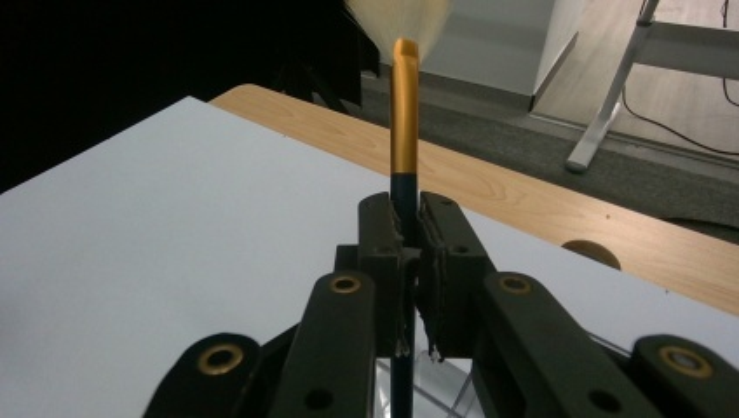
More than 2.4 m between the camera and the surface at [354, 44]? Nope.
